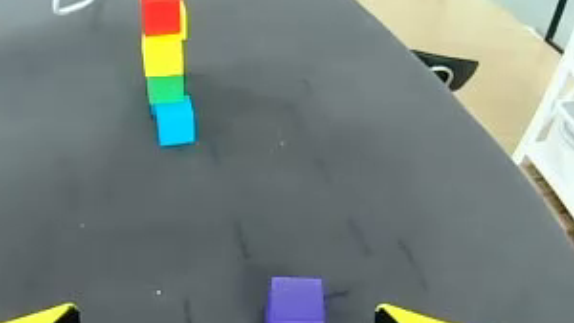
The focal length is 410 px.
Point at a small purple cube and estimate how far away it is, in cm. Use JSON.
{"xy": [295, 299], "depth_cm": 21.2}
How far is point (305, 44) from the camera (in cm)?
48.2
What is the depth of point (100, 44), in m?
0.47
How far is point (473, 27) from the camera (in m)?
2.45
